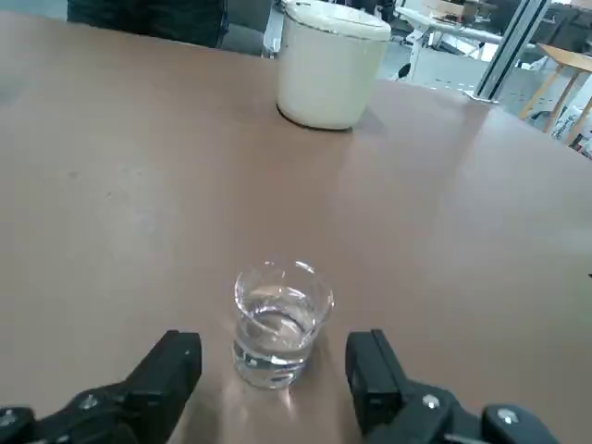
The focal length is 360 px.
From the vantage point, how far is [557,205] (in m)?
0.466

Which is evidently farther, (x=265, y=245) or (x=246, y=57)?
(x=246, y=57)

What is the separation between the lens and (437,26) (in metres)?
2.052

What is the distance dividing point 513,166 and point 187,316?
53.0cm

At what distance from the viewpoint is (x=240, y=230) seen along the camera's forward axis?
11.79 inches

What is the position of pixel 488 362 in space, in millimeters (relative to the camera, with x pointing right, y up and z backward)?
(132, -95, -247)

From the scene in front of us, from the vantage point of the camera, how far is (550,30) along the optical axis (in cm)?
214.8

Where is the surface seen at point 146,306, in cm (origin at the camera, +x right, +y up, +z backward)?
(-9.6, -5.1, -22.5)

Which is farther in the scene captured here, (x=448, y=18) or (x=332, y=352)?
(x=448, y=18)

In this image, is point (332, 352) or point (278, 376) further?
point (332, 352)

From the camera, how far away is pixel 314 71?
43.9 centimetres

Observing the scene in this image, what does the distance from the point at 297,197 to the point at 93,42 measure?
1.605 ft

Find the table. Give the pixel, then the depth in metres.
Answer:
[140,231], 0.275 metres

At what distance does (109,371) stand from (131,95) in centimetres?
38.0

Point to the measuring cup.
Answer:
[282, 324]

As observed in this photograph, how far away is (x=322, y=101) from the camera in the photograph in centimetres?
46.3

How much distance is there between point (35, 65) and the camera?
0.469 meters

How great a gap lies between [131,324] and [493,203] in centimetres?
41.1

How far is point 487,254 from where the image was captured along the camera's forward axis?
1.136 feet
